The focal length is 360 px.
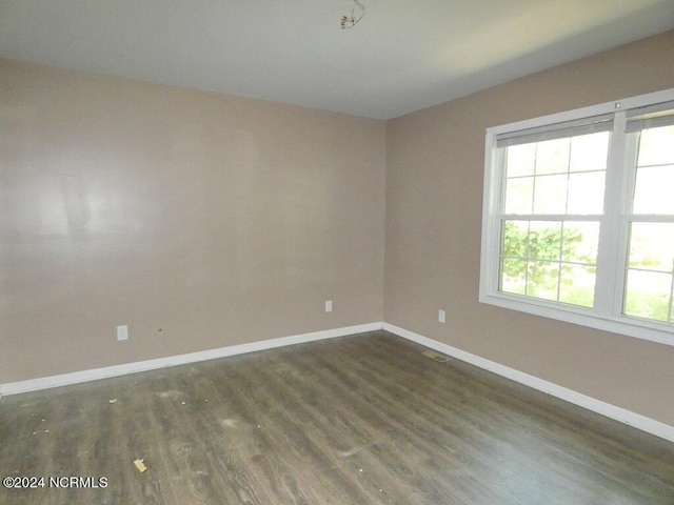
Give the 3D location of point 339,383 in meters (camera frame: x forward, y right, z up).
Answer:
(3.00, 0.02, -1.08)

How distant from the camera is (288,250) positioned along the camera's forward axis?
12.5 ft

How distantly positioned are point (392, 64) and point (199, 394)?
287 centimetres

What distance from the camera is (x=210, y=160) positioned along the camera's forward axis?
3.34 metres

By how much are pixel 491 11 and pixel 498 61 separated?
73 centimetres

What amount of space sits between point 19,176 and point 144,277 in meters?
1.13

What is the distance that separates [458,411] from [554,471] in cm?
69

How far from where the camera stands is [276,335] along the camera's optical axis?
3828mm

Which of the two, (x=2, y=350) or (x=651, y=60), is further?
(x=2, y=350)

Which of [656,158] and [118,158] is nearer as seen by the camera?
[656,158]

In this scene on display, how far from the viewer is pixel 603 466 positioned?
1989 millimetres

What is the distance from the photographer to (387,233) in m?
4.41

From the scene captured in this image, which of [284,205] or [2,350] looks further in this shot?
[284,205]

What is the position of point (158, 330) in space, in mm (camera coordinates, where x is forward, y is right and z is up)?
(3244, -1589, -698)

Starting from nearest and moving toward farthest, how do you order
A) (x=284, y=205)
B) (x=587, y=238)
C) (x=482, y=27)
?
(x=482, y=27), (x=587, y=238), (x=284, y=205)

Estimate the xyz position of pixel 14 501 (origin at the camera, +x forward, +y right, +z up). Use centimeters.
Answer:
(171, -152, -117)

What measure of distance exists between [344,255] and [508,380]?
2.04 m

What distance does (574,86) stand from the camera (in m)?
2.59

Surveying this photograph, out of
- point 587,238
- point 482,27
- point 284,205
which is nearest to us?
point 482,27

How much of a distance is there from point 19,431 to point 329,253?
112 inches

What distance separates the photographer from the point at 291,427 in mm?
2357

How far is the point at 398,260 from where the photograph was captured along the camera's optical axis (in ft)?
14.0

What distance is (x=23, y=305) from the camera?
9.05 ft
